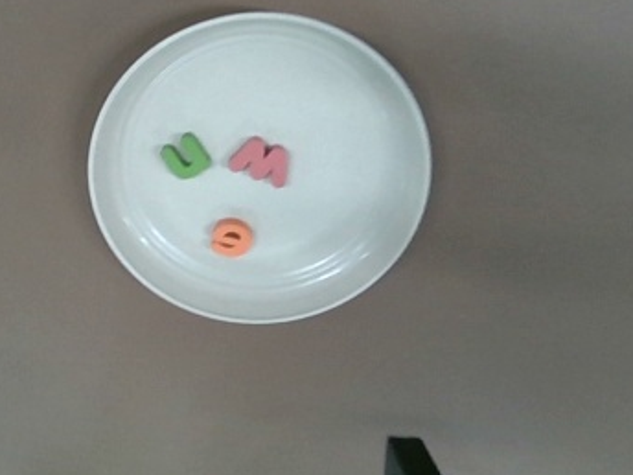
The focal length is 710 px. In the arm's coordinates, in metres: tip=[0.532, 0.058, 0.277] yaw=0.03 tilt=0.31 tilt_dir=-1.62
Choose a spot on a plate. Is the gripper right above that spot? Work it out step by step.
Plate: pixel (284, 80)
Spot straight below the gripper: (215, 98)
Error right in the image: about 0.039 m
Error up in the image: about 0.011 m
Image right, in the arm's axes = (cos(yaw), sin(yaw)) = (cos(0.03), sin(0.03)) = (1.000, 0.030)
Image up, in the arm's axes = (-sin(yaw), cos(yaw)) = (-0.030, 1.000)
Move = error right * image right + error up * image up = 0.039 * (1.000, 0.030) + 0.011 * (-0.030, 1.000) = (0.039, 0.012) m
Goal = tip + move = (0.532, 0.058) + (0.039, 0.012) = (0.571, 0.070) m
Length of the move = sqrt(0.039^2 + 0.012^2) = 0.041 m
Lined up (within 0.02 m)? 0.041 >= 0.02, so no
